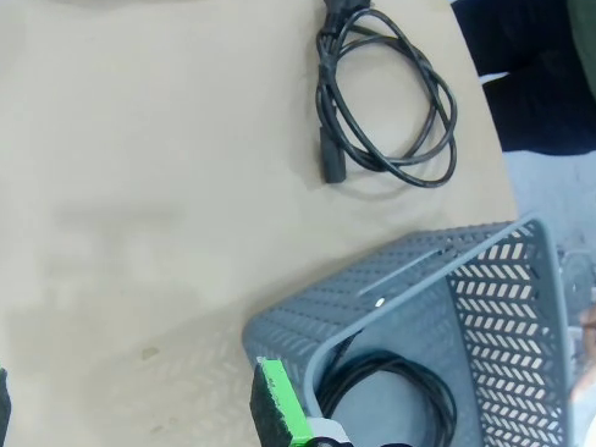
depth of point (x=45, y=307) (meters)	0.286
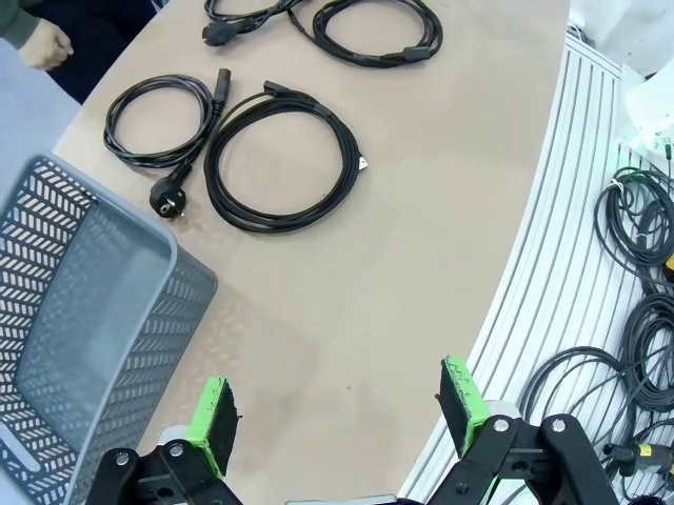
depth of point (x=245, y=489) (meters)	0.342
